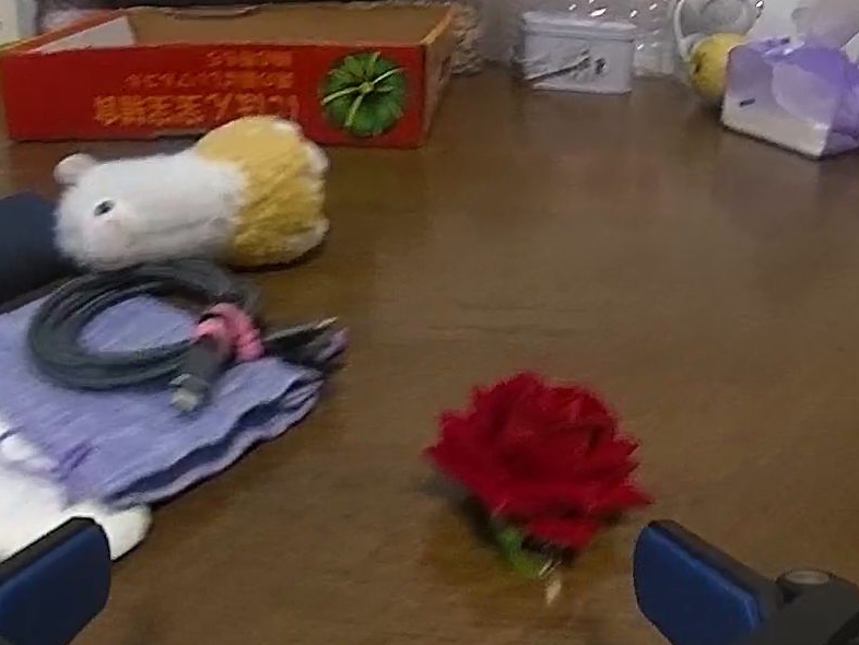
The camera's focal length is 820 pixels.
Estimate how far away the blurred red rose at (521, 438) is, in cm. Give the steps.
True size ≈ 5.3 cm
Opposite edges: (479, 387), (600, 533)
Size in pixels = √((600 - 479)² + (533 - 387)²) = 190 px
Distance = focal length × true size / size in pixels = 820 × 5.3 / 190 = 22.9 cm
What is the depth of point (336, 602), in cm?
20.3
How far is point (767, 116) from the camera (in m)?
0.58
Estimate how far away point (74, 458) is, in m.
0.23
